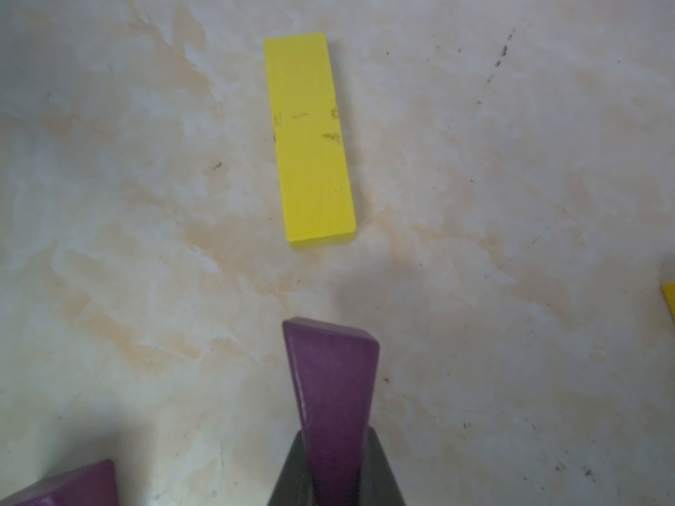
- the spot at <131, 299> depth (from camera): 12.7 centimetres
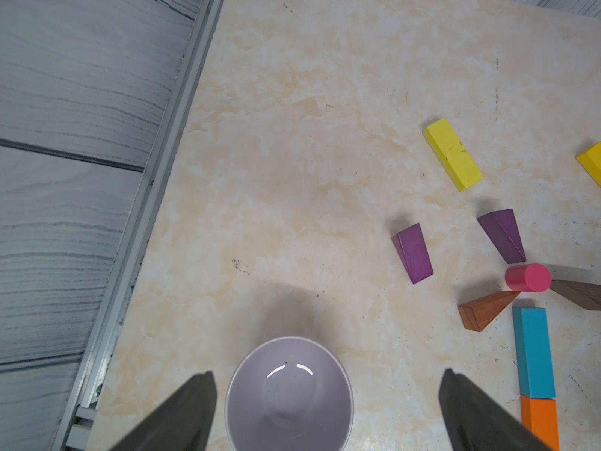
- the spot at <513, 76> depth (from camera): 33.8 centimetres
